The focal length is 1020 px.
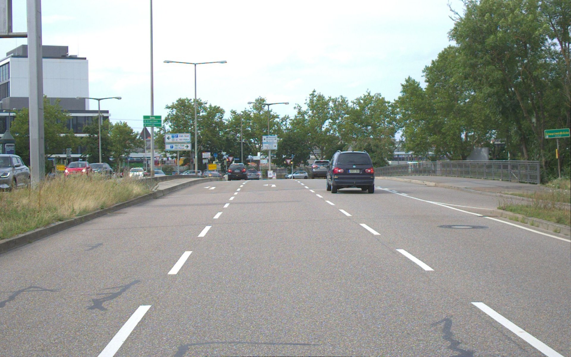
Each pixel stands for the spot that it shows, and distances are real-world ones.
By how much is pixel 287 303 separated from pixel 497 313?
86.2 inches

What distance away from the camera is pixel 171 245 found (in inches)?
700

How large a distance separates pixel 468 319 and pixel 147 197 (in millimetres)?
27533

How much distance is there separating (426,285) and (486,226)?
34.6ft

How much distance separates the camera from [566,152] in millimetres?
44029

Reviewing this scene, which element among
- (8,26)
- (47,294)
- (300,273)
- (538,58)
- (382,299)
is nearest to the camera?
(382,299)

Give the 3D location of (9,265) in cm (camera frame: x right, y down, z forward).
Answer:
(-404, 132, 1500)

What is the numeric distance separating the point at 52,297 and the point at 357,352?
4.61 m

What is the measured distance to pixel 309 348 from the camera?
8054 millimetres

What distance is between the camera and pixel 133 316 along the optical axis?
970 cm

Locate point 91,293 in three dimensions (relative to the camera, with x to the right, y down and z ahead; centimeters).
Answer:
(-218, 134, 1155)

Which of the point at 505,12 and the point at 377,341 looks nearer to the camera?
the point at 377,341

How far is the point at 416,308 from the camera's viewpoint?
1017 cm

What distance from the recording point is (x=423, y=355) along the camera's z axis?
775cm

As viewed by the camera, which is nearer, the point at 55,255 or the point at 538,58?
the point at 55,255

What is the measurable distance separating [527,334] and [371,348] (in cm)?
149

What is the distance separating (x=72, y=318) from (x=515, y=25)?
3746cm

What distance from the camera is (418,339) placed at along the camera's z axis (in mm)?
8457

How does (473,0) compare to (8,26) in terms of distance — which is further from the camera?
(473,0)

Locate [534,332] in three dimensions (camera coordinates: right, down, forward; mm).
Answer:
(2158, 1341, 8753)

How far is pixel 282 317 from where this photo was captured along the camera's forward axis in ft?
31.6

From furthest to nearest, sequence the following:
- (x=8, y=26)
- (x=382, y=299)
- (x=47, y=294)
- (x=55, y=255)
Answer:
(x=8, y=26), (x=55, y=255), (x=47, y=294), (x=382, y=299)

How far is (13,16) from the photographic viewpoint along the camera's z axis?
31.6 m
